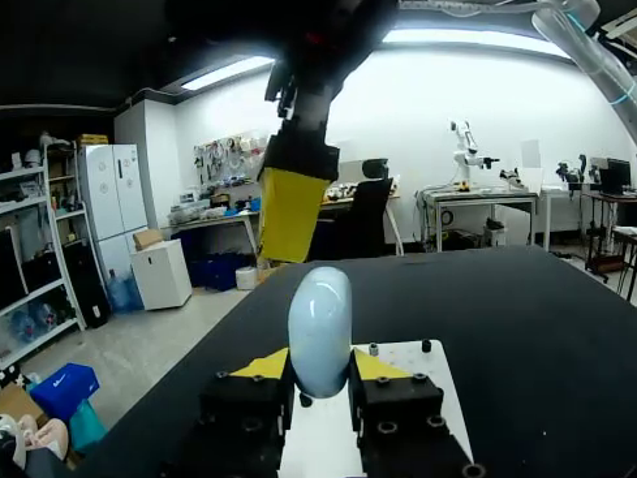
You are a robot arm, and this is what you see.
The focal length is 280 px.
distance camera the surface at (117, 237) Answer: 99.7 inches
What's the camera depth reading for the case near (319, 331)? Answer: 3.6 inches
I need to know which is nearer the camera, the surface at (124, 354) or the surface at (498, 444). Answer: the surface at (498, 444)
